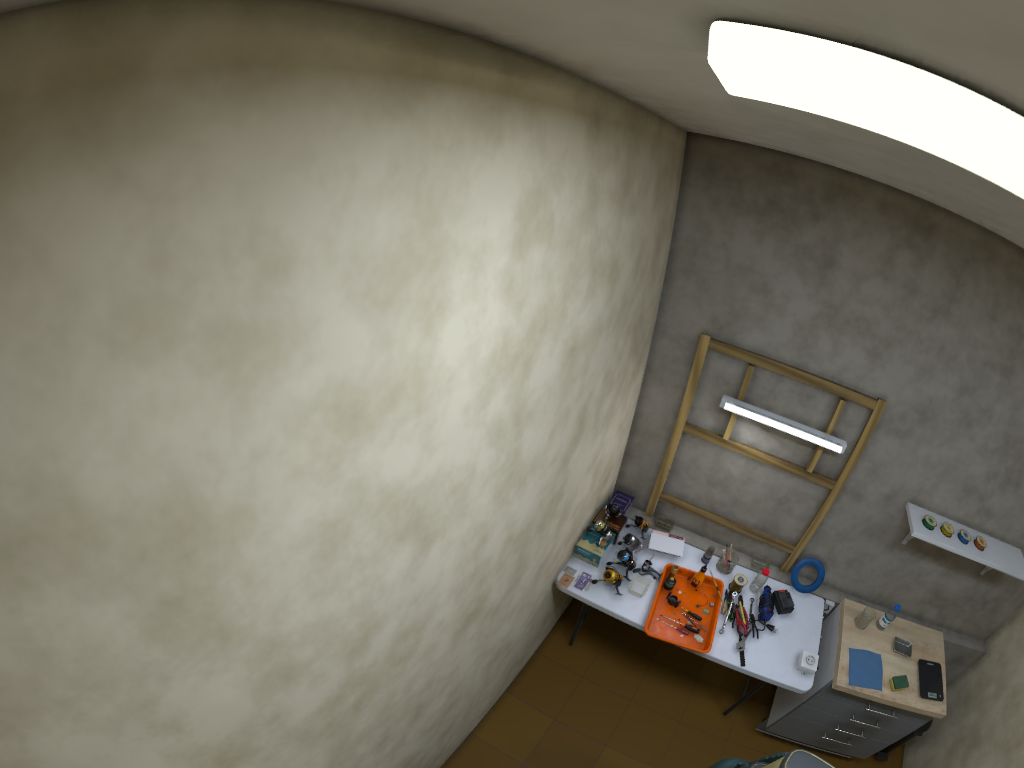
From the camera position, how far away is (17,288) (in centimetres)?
16.3

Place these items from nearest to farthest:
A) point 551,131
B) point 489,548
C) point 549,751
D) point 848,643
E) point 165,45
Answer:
1. point 165,45
2. point 551,131
3. point 489,548
4. point 848,643
5. point 549,751

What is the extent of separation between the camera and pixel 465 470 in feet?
2.623

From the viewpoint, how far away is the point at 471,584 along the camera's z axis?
1.016 m

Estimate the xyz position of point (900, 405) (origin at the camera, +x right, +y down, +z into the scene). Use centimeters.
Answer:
(148.0, 8.2, 123.9)

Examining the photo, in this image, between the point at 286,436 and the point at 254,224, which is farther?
the point at 286,436

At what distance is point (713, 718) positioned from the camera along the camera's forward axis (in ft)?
5.701

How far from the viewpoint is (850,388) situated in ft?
4.417

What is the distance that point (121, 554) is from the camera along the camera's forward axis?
0.281 m

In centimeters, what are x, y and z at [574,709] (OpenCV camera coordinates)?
(32.1, 167.1, 184.5)

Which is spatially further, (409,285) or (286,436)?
(409,285)

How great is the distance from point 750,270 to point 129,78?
67.33 inches

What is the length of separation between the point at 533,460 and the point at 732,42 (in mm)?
947

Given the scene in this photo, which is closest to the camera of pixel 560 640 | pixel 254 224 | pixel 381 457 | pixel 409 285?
pixel 254 224

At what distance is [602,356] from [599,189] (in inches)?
20.34

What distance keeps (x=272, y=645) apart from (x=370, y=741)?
2.132 ft

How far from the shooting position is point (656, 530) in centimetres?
196.5

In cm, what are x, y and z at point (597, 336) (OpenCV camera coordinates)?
(22.9, -12.7, 117.1)

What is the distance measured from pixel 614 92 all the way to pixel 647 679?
8.514 ft

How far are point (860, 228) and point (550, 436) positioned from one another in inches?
50.48

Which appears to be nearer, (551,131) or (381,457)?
(381,457)

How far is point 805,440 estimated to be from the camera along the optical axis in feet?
5.021

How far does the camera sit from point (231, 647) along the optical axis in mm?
422
